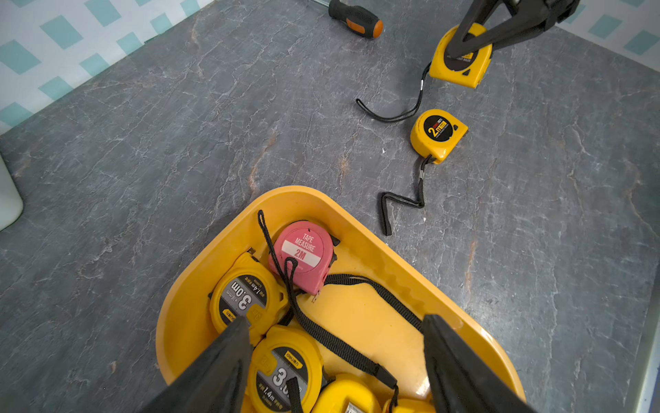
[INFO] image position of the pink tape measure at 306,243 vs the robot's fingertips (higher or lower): higher
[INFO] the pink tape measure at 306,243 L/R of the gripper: left
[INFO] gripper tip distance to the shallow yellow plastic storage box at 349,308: 13.6cm
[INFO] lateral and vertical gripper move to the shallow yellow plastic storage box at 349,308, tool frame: 1.5cm right / 10.0cm down
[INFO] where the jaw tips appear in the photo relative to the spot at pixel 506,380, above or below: above
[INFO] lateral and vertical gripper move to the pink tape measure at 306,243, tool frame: 2.6cm left / 4.7cm down
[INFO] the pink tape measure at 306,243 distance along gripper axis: 11.9cm
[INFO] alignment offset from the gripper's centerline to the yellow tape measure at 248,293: 7.3cm left / 6.8cm down
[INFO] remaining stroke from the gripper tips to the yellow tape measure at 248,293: 8.1cm
